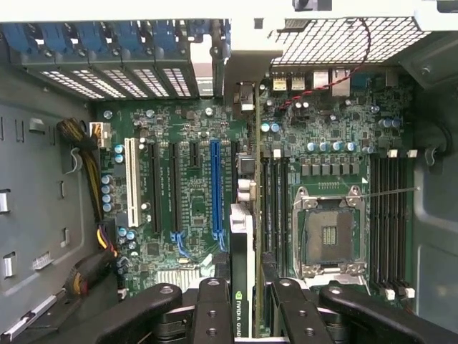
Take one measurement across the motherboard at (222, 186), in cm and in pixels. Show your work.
Real size: about 31.2 cm
Opposite edges: (102, 186), (408, 186)
Apparent size = 408 - 102 = 306 px
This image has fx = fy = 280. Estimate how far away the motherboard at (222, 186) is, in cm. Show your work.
Distance = focal length * real size / apparent size = 280 * 31.2 / 306 = 28.5 cm
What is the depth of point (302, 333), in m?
0.074
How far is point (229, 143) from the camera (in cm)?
28.3
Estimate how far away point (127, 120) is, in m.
0.279
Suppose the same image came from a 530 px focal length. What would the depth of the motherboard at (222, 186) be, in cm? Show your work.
Distance = focal length * real size / apparent size = 530 * 31.2 / 306 = 54.0 cm
